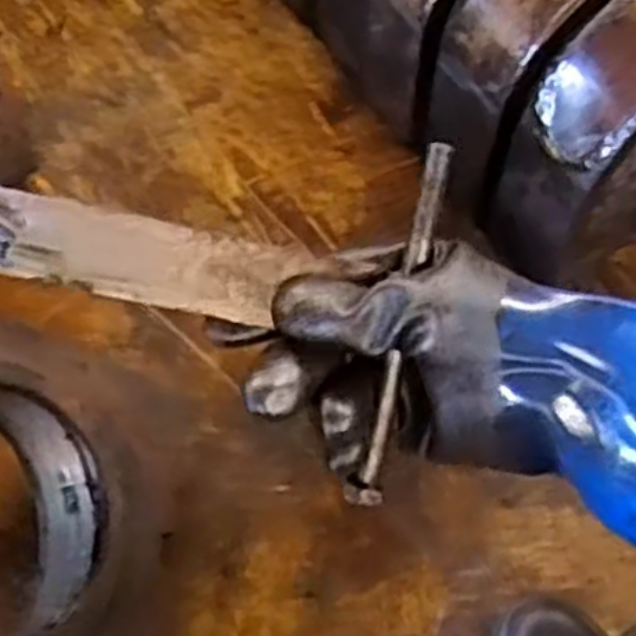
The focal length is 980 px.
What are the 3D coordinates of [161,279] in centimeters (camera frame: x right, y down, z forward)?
(-6.8, -1.8, 43.4)

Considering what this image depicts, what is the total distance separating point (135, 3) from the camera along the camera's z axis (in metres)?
1.175

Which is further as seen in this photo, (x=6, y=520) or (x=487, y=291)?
(x=6, y=520)

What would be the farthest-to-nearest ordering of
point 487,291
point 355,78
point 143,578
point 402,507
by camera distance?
point 355,78
point 402,507
point 143,578
point 487,291

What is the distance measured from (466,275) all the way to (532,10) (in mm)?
467

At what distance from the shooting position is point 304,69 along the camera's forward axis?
1.114 metres

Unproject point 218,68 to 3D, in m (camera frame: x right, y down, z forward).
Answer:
(-0.115, -0.288, 1.121)

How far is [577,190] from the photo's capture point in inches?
32.33

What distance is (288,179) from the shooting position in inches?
41.06

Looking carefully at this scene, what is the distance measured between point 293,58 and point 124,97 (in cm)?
19.6

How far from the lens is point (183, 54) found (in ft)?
3.714

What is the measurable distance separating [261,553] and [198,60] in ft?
1.854

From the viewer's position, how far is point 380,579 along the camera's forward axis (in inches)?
33.99

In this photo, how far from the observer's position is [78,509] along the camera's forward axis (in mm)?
818

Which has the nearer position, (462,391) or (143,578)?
(462,391)

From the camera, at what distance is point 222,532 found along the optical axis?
903 mm

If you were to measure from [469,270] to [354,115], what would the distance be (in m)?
0.724

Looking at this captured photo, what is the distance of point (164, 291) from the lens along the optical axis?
434mm

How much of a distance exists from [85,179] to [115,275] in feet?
2.157

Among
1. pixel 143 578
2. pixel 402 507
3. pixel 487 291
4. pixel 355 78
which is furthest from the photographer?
pixel 355 78

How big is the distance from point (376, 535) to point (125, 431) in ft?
0.766

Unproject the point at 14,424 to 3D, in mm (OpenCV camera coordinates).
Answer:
(-244, 84, 833)
